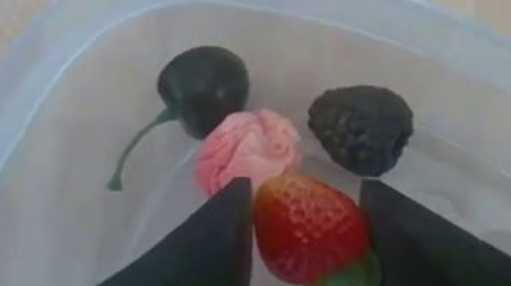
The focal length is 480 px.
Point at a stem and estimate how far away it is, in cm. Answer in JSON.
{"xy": [115, 180], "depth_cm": 15.2}
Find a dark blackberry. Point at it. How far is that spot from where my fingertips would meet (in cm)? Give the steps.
Where the fingertips would meet: at (306, 216), depth ~ 10.9 cm
Dark blackberry: at (358, 115), depth ~ 11.8 cm
Forward = object depth - fingertip depth = 11.8 - 10.9 = 0.9 cm
Right of the fingertips ~ 1.4 cm
Down from the fingertips ~ -2.3 cm
Total distance = sqrt(forward**2 + right**2 + down**2) = sqrt(0.9**2 + 1.4**2 + (-2.3)**2) = 2.8 cm
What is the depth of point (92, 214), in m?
0.152
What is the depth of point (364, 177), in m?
0.132
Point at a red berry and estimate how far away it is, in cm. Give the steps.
Pixel: (312, 233)
Edge pixels: (282, 176), (332, 273)
Size in the image = sqrt((332 - 282)**2 + (273 - 176)**2) = 109 px
True size ~ 2.2 cm
Depth = focal length * true size / size in the image = 480 * 2.2 / 109 = 9.7 cm
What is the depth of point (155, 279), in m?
0.064
